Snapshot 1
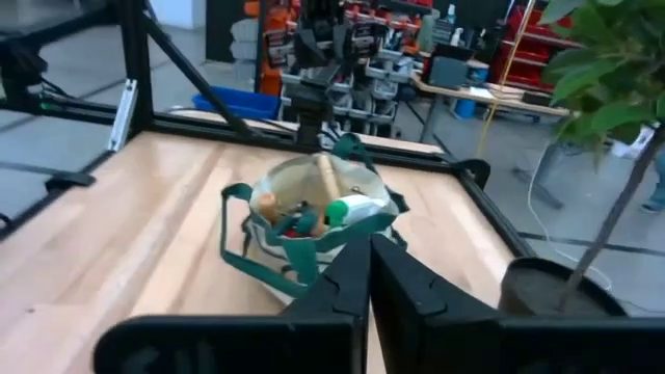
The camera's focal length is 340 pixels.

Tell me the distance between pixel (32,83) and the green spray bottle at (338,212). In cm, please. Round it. 77 cm.
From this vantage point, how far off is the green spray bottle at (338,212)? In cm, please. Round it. 31 cm.
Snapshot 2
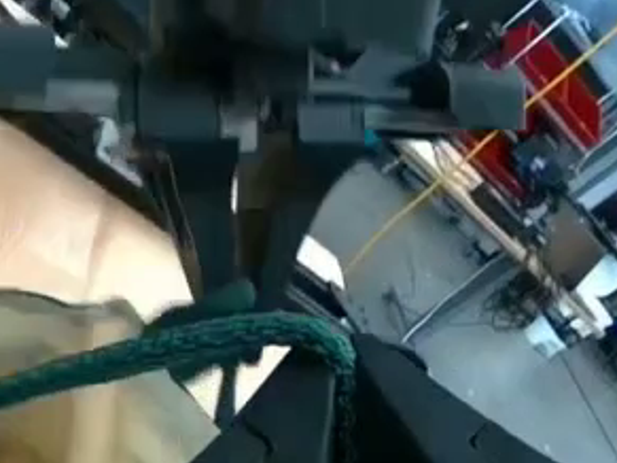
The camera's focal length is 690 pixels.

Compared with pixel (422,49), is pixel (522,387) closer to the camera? No.
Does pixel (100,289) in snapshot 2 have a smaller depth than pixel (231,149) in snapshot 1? Yes.
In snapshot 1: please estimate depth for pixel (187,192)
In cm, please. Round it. 56 cm.
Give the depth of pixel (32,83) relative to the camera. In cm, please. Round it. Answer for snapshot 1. 69 cm.
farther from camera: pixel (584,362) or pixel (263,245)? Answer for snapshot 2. Pixel (584,362).
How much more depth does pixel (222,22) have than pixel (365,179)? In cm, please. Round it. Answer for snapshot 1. 323 cm.
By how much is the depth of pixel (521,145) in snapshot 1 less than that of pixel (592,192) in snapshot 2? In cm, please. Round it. 92 cm.
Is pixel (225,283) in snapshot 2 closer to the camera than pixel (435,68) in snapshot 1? Yes.
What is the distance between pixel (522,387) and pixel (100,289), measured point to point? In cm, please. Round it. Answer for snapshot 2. 369 cm.
